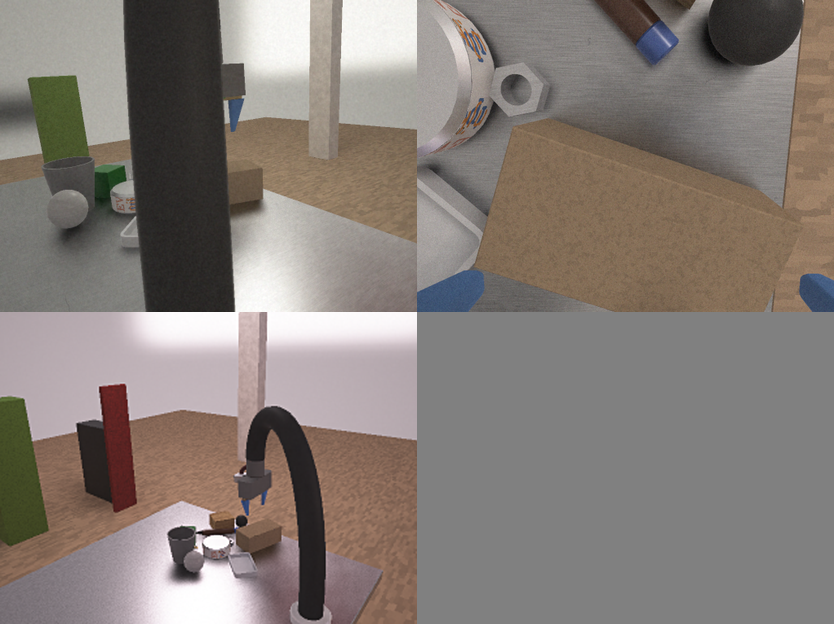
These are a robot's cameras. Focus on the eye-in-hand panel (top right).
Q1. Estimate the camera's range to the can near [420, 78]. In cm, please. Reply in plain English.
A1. The range from the camera to the can near [420, 78] is 15.6 centimeters.

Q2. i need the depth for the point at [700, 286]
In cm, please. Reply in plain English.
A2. The z-distance from the camera to the point at [700, 286] is 14.7 centimeters.

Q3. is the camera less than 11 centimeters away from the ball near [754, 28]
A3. no

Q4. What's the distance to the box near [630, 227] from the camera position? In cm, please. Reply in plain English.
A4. Measured from the camera, the box near [630, 227] is 14.3 centimeters away.

